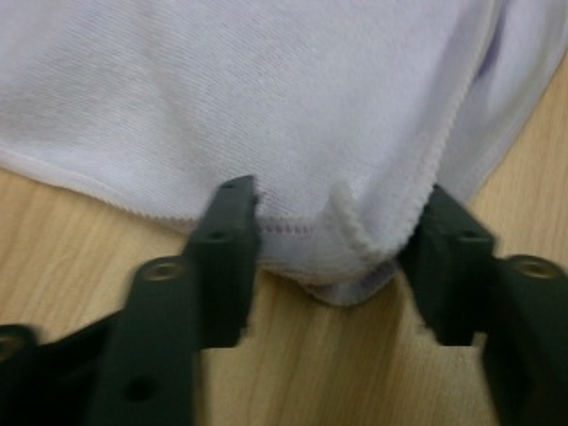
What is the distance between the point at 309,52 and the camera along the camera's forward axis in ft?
0.416

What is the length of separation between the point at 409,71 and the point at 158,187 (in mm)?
85

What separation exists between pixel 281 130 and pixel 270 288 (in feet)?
0.156

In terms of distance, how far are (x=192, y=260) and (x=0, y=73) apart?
0.331 ft

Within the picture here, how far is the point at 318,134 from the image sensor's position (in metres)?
0.116

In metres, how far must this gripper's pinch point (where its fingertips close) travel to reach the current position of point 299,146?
0.024

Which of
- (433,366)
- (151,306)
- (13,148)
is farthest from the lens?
(13,148)

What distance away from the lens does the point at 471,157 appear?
0.108m

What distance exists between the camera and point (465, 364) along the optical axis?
0.102 metres

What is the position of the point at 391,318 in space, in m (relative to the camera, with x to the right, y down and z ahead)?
(0.031, 0.030, 0.108)

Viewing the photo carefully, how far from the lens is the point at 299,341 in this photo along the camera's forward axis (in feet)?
0.354

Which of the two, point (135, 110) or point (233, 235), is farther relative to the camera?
point (135, 110)

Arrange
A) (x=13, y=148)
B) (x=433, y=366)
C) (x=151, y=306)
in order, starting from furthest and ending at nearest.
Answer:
(x=13, y=148), (x=433, y=366), (x=151, y=306)

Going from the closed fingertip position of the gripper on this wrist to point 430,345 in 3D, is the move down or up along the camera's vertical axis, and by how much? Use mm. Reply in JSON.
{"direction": "down", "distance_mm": 35}

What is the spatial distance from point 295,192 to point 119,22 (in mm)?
81

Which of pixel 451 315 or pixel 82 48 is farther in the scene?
pixel 82 48

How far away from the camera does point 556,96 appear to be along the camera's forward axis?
0.129 m

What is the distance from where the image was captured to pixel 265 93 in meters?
0.123

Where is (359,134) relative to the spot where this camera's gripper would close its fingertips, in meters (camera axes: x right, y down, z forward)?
(0.008, -0.025, 0.003)

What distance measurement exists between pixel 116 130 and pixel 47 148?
2.2 centimetres

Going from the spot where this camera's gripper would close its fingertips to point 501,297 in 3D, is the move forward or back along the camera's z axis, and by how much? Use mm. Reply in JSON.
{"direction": "back", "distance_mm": 44}

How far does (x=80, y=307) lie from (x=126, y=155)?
48mm

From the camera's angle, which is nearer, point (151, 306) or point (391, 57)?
point (151, 306)

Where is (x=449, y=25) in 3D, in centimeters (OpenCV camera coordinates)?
(5.5, -6.2, 12.4)

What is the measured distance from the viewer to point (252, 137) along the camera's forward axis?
0.384ft

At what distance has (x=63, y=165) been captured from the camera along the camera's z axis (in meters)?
0.119

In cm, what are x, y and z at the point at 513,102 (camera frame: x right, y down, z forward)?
(7.1, -3.4, 11.5)
